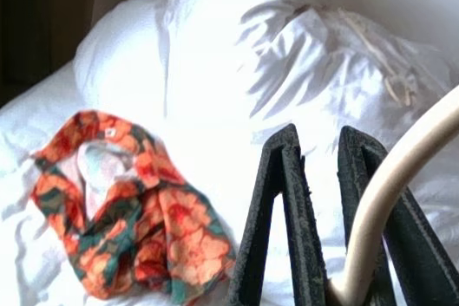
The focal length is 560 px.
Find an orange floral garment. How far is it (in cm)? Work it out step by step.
Position in the image: (133, 221)
Opposite edges: (70, 261), (178, 172)
Apparent size = √((178 − 70)² + (261 − 172)²) = 140 px
Actual size ≈ 22.5 cm
Distance = focal length × actual size ÷ apparent size = 560 × 22.5 ÷ 140 = 90.0 cm
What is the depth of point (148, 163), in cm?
95.7
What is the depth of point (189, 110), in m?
0.995
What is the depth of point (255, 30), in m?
0.914
